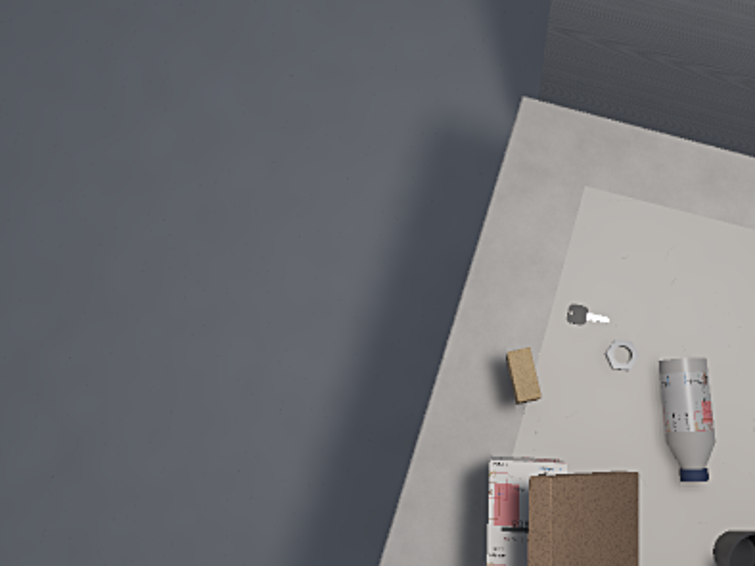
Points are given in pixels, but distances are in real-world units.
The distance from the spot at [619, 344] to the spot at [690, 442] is 129 millimetres.
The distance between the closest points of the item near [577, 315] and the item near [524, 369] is 60 millimetres.
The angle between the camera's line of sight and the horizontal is 77 deg.
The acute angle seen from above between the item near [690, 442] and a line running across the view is 88 deg.
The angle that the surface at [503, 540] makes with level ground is 0 deg.
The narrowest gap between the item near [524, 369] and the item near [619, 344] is 86 millimetres.
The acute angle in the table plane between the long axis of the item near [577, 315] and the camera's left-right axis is 13 deg.
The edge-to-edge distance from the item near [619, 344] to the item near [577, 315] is 22 millimetres.
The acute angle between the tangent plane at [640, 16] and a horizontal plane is 90 deg.
